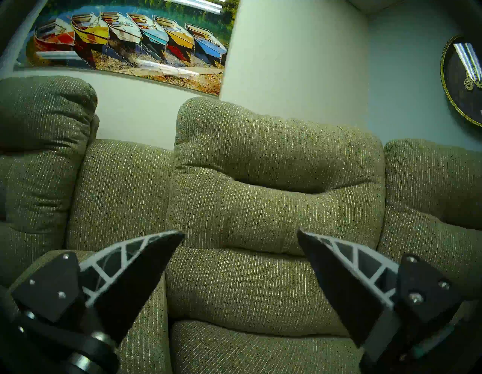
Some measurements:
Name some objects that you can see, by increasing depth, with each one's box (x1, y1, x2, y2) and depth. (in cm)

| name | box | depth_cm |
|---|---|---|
| green fabric couch | [0, 77, 482, 374] | 44.6 |
| boat picture | [100, 12, 142, 44] | 72.2 |
| boat picture | [127, 13, 169, 50] | 76.7 |
| boat picture | [153, 15, 194, 60] | 82.1 |
| boat picture | [185, 23, 227, 63] | 86.7 |

